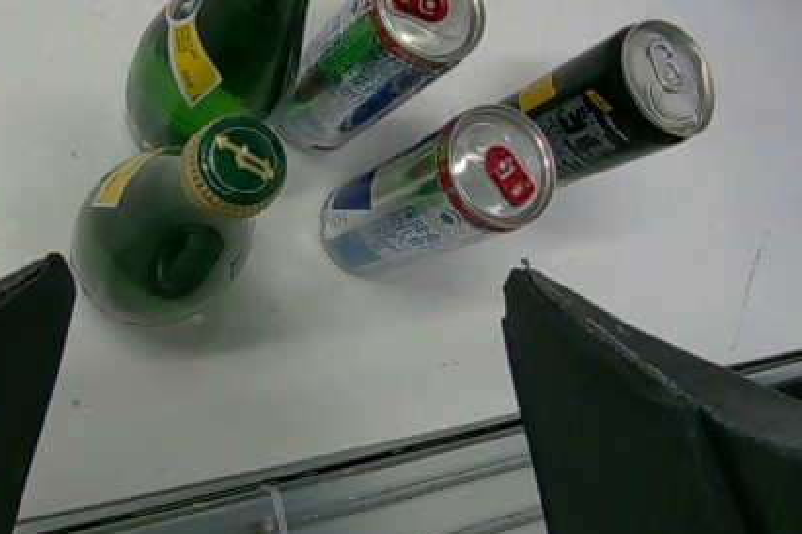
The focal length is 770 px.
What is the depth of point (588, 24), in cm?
52.8
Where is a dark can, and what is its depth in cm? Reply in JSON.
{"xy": [637, 94], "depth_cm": 32.3}
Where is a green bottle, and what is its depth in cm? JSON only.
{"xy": [221, 51], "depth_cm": 27.9}
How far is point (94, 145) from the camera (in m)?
0.38
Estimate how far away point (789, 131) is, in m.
0.58
